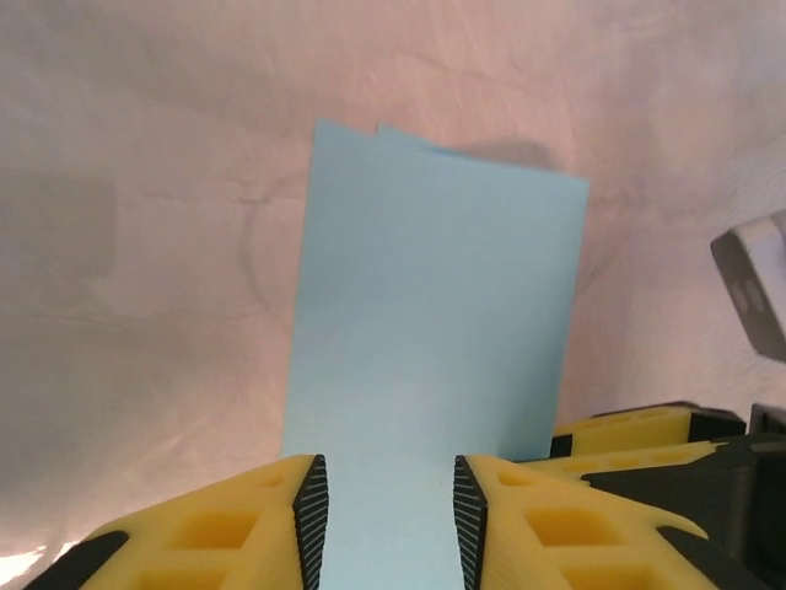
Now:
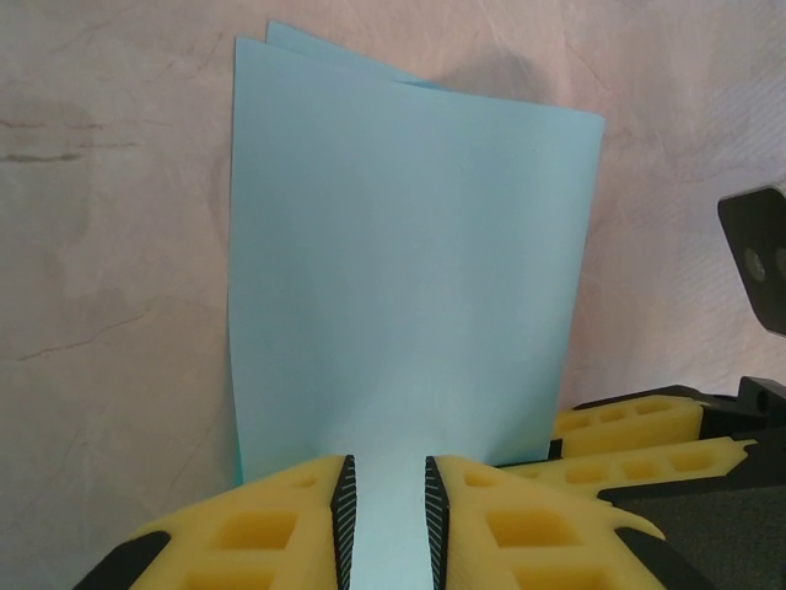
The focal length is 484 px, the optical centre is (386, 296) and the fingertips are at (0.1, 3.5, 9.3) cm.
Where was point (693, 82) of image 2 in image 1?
[683, 160]
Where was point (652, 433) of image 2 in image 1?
[651, 431]
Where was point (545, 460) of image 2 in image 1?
[556, 456]
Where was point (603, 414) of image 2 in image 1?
[612, 419]
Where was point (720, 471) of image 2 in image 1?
[689, 460]
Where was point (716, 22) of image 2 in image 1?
[701, 115]
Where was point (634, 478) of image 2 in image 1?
[620, 466]
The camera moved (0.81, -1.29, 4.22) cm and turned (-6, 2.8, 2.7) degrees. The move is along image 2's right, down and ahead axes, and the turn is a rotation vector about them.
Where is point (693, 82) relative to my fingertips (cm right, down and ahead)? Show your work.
Match in image 1: (683, 160)
Lens distortion: small
Corrected for the turn = (683, 160) rotated by (6, -2.8, -2.7) degrees = (654, 95)
Shift in x = 654 − 693 = -39 px
Pixels from centre = 654 − 386 = 268 px
Depth = (focal length × move right − pixels from centre × move ahead) ÷ shift = (484 × 0.81 − 268 × 4.22) ÷ (-39) = (392.04 − 1130.96) ÷ (-39) = -738.92 ÷ (-39) = 18.9 cm
Right of the camera ≈ 12.2 cm
Down from the camera ≈ -8.5 cm
From the fingertips = (right, down, depth) − fingertips = (12.2, -8.5, 18.9) − (0.1, 3.5, 9.3) = (12.1, -12.0, 9.6) cm
Would closing now pinch that exact spot? no
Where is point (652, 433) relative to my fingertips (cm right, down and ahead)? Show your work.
Match in image 1: (651, 431)
Lens distortion: small
Corrected for the turn = (651, 431) rotated by (6, -2.8, -2.7) degrees = (620, 364)
Shift in y = 364 − 433 = -69 px
Pixels from centre = 364 − 296 = 68 px
Depth = (focal length × move down − pixels from centre × move ahead) ÷ shift = (484 × (-1.29) − 68 × 4.22) ÷ (-69) = (-624.36 − 286.96) ÷ (-69) = -911.32 ÷ (-69) = 13.2 cm
Right of the camera ≈ 7.4 cm
Down from the camera ≈ 3.8 cm
From the fingertips = (right, down, depth) − fingertips = (7.4, 3.8, 13.2) − (0.1, 3.5, 9.3) = (7.3, 0.3, 3.9) cm
Would closing now pinch that exact spot? no
